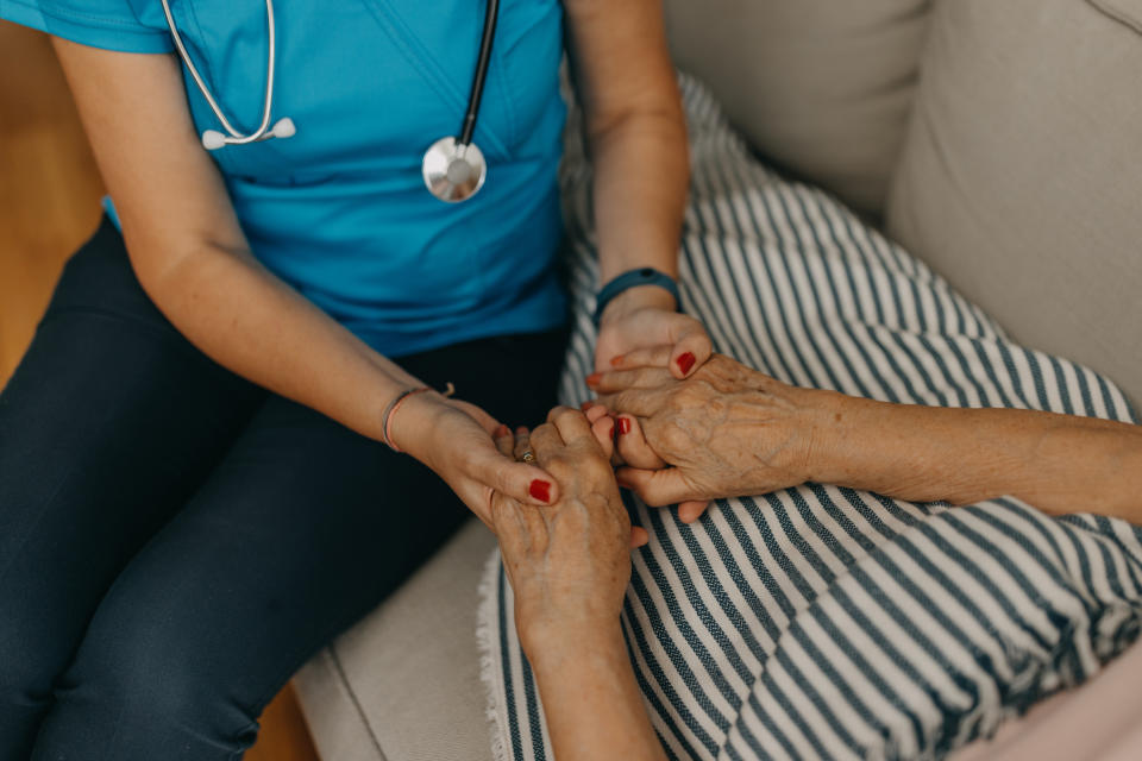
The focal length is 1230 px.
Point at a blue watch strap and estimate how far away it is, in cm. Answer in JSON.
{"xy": [634, 283], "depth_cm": 94.0}
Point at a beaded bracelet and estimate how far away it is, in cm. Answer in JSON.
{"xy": [397, 404], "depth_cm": 84.3}
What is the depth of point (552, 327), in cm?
105.0
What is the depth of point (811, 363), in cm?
91.0
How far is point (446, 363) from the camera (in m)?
0.976
